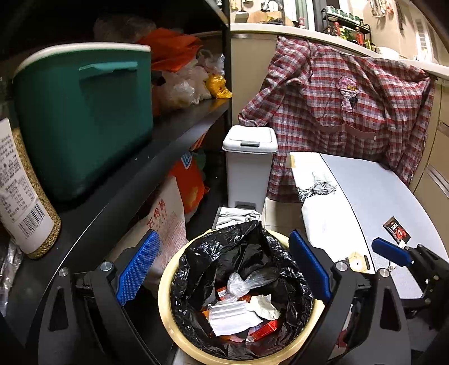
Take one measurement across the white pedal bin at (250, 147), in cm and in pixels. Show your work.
True size ~ 16.1 cm
Edges: (226, 163), (270, 171)
Apparent size = sqrt((270 - 226)**2 + (171 - 163)**2) = 45 px
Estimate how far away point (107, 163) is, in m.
0.171
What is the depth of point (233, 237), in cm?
28.7
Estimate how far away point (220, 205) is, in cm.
72.0
